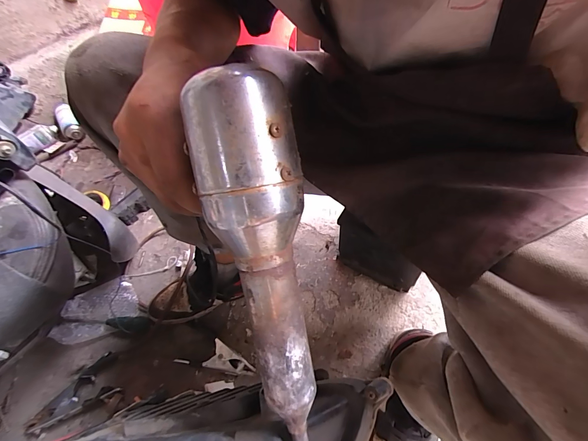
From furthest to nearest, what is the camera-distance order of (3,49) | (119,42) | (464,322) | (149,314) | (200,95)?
(3,49) → (149,314) → (119,42) → (464,322) → (200,95)

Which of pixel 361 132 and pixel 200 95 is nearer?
pixel 200 95

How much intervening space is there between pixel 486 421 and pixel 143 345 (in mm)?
618

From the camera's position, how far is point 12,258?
0.424 m

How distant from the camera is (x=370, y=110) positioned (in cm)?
31.2

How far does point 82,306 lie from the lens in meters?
0.642

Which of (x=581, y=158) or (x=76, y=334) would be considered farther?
(x=76, y=334)

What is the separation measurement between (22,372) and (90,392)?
0.150 meters

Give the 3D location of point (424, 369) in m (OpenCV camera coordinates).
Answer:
(0.144, 0.166, 0.337)

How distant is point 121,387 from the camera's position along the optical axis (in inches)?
22.78

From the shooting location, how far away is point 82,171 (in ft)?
2.991

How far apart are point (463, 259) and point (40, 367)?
797 mm

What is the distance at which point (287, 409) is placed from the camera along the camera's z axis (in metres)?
0.175

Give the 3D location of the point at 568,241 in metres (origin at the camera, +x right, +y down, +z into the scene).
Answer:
(0.193, 0.015, 0.214)

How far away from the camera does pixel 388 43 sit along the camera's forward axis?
0.251 metres

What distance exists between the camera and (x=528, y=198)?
0.835 ft

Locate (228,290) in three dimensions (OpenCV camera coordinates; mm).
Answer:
(-118, 127, 548)

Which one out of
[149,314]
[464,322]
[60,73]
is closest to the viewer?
[464,322]

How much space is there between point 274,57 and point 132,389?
2.066ft

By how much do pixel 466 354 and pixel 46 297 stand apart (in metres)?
0.551

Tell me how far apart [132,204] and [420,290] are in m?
0.719

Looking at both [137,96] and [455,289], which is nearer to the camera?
[137,96]

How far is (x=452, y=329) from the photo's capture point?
28.5 centimetres
